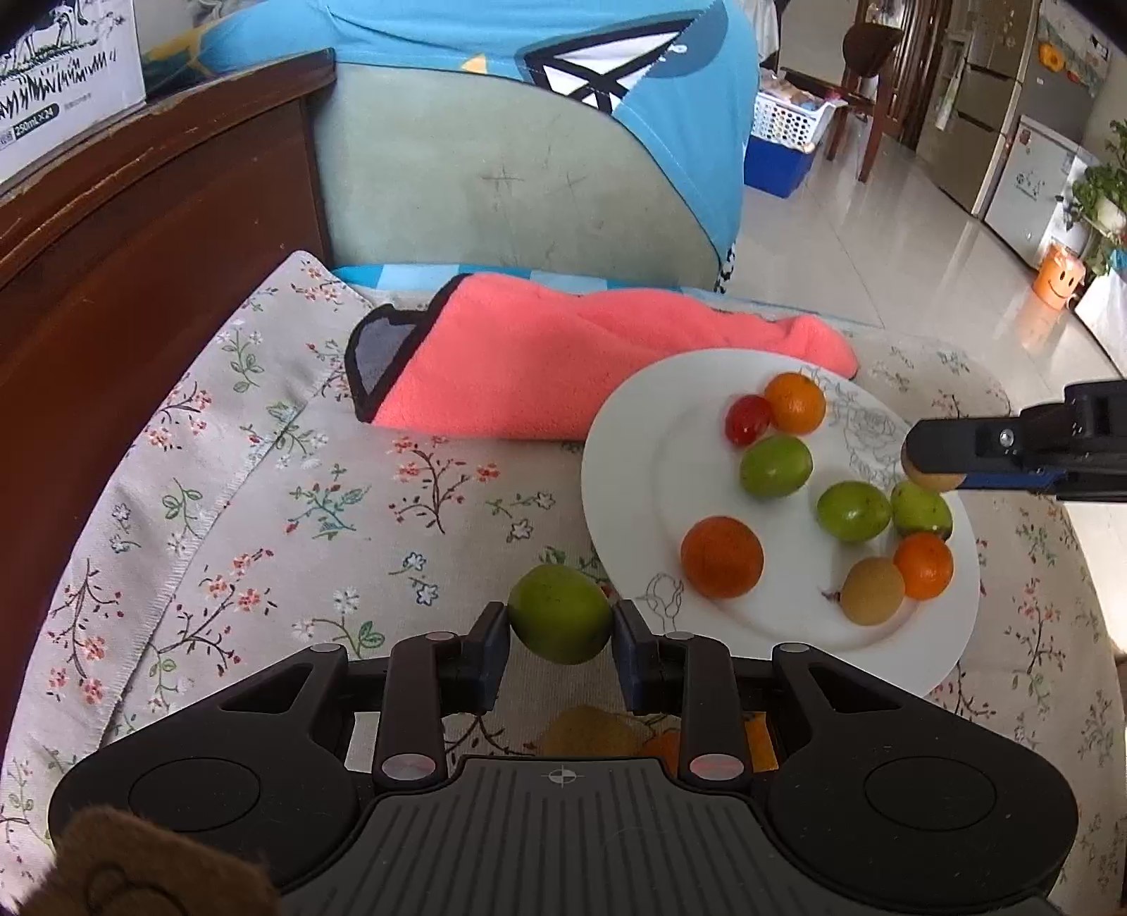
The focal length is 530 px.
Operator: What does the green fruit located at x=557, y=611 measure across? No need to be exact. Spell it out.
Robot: three centimetres
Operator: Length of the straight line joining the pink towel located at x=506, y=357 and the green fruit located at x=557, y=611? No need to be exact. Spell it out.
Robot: fifteen centimetres
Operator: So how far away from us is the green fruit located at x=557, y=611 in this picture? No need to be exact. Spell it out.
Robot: fourteen centimetres
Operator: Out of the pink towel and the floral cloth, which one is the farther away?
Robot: the pink towel
